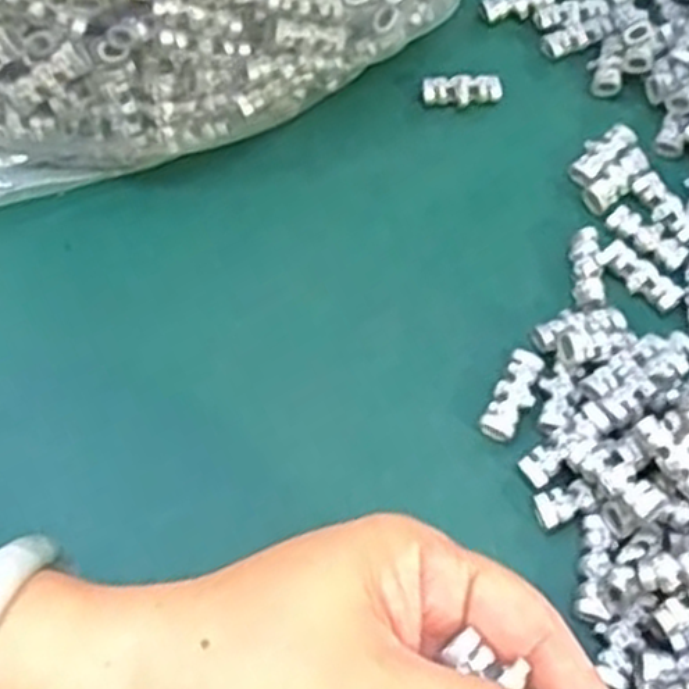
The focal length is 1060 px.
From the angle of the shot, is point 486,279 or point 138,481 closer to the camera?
point 138,481

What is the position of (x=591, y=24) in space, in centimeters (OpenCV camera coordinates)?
(9.9, -12.9, 41.8)

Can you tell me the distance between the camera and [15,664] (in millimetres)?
223

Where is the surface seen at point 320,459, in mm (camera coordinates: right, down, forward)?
(-7, 35, 326)

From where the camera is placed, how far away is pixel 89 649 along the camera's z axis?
222 millimetres

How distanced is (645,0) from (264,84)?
17.2 centimetres

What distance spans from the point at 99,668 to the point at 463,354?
0.540ft

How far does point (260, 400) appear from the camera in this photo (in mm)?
335

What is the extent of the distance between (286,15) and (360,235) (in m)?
0.077

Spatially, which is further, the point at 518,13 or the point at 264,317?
the point at 518,13

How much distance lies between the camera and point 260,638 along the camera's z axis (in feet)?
0.706

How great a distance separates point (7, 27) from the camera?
0.329 metres

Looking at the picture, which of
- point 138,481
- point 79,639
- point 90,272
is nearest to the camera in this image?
point 79,639

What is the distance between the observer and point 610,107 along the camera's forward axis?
15.76 inches

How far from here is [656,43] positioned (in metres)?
0.402

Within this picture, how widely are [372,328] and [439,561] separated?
12.6cm

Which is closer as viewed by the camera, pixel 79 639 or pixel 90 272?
pixel 79 639

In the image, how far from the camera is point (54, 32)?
0.331m

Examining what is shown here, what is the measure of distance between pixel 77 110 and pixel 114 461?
11.7 cm

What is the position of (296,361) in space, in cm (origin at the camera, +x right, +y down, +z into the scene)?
(-1.5, 0.5, 34.2)

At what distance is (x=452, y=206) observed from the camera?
1.240 feet

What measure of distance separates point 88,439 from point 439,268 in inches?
5.02

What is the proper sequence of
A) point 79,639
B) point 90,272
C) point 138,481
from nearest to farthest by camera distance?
point 79,639, point 138,481, point 90,272
